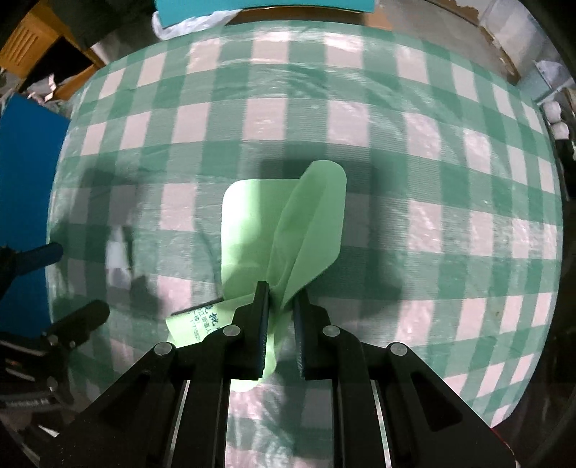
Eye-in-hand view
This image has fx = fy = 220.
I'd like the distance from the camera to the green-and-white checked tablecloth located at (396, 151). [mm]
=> 135 millimeters
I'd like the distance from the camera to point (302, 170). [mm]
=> 143 millimeters
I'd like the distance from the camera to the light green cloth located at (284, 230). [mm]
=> 129 millimeters
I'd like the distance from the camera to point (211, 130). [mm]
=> 149 millimeters
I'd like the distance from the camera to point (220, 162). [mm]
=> 148 millimeters
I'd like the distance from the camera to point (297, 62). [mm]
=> 136 millimeters
